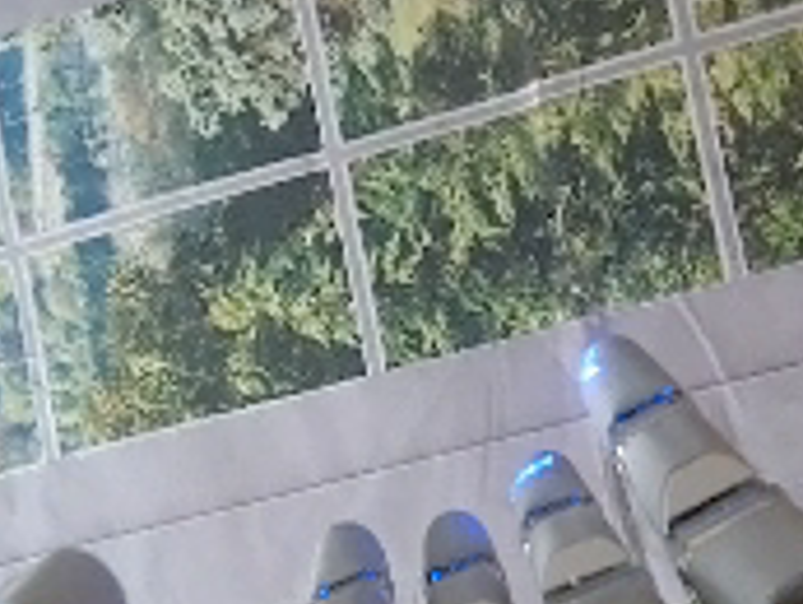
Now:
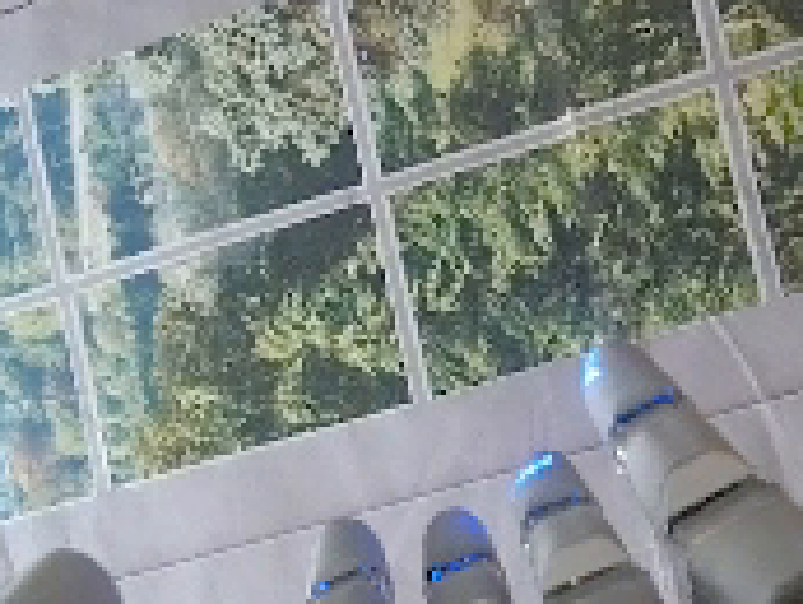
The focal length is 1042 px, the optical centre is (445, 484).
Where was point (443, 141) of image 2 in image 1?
[405, 108]
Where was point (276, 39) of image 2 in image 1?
[236, 1]
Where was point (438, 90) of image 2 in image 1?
[401, 56]
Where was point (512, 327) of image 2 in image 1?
[471, 301]
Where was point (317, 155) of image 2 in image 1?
[277, 120]
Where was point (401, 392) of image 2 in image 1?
[355, 364]
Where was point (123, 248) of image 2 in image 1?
[76, 211]
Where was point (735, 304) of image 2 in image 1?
[699, 281]
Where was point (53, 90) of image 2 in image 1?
[9, 47]
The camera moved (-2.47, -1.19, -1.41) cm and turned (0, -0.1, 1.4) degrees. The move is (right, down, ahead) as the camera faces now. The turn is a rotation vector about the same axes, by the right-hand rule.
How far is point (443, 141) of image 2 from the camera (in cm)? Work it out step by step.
In image 1: (405, 108)
Lens distortion: small, but non-square pixels can throw off triangulation
Depth ≈ 59.1 cm
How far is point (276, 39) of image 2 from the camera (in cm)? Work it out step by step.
In image 1: (236, 1)
Lens distortion: small, but non-square pixels can throw off triangulation
Depth ≈ 60.8 cm
